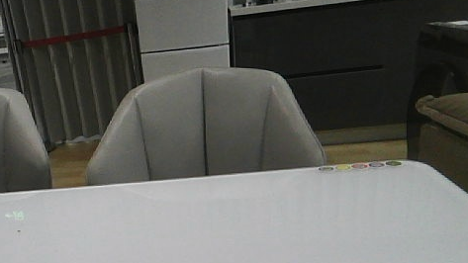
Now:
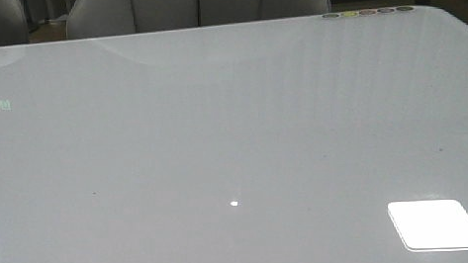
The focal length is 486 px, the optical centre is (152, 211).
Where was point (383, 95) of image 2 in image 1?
[380, 254]
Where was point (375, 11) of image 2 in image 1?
[367, 165]
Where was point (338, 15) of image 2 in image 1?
[333, 168]
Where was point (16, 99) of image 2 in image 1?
[40, 247]
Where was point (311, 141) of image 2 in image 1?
out of view
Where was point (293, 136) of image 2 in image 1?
out of view
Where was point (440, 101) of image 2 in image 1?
[434, 262]
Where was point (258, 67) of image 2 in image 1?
[263, 220]
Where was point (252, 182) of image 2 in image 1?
out of view
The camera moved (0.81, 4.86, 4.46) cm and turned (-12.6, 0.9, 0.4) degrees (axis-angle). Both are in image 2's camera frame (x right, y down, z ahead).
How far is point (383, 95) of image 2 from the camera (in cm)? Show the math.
In image 1: (380, 254)
Lens distortion: small
Without the rotation = (380, 254) rotated by (12.6, -0.9, -0.4) degrees = (372, 145)
Shift in y = 145 - 95 = 50 px
Pixels from centre = 145 - 211 = -66 px
Depth = (focal length * move down - pixels from centre * move ahead) / shift = (486 * 4.86 - (-66) * 4.46) / 50 = (2361.96 - (-294.36)) / 50 = 2656.32 / 50 = 53.1 cm
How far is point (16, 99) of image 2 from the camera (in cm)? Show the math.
In image 1: (40, 247)
Lens distortion: small
Without the rotation = (40, 247) rotated by (12.6, -0.9, -0.4) degrees = (31, 140)
Shift in y = 140 - 99 = 41 px
Pixels from centre = 140 - 211 = -71 px
Depth = (focal length * move down - pixels from centre * move ahead) / shift = (486 * 4.86 - (-71) * 4.46) / 41 = (2361.96 - (-316.66)) / 41 = 2678.62 / 41 = 65.3 cm
